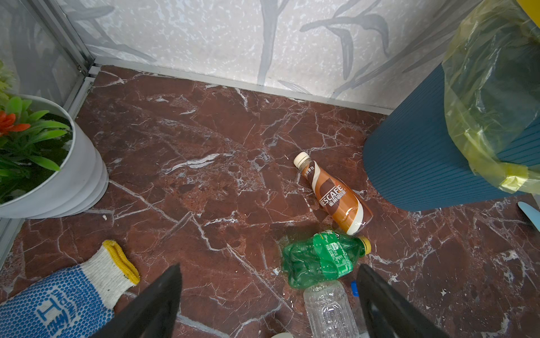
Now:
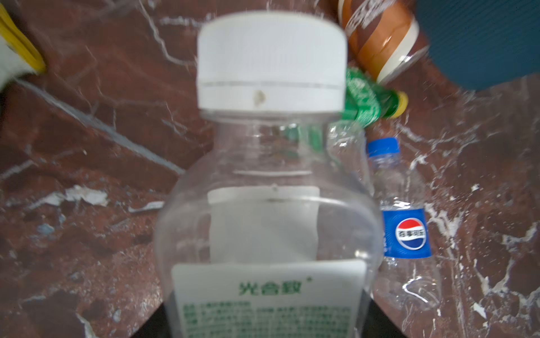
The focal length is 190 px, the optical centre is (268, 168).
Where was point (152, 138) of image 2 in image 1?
[203, 313]
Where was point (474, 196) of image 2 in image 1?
[445, 301]
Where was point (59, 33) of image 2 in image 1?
[147, 252]
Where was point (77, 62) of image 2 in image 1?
[157, 269]
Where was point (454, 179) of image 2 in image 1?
[424, 290]
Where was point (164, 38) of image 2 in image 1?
[207, 236]
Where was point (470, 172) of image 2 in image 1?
[436, 279]
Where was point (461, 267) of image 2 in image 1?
out of view
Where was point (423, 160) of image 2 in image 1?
[395, 279]
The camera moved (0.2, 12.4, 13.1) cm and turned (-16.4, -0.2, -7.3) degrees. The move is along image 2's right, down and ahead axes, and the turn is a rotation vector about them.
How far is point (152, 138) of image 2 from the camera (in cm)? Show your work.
Same point in image 1: (203, 313)
Lens distortion: small, but non-square pixels can throw off triangulation
Depth by eye ≈ 18.4 cm
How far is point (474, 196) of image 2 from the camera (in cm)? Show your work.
Same point in image 1: (445, 301)
Lens distortion: small, but non-square pixels can throw off triangulation
Depth by eye ≈ 28.2 cm
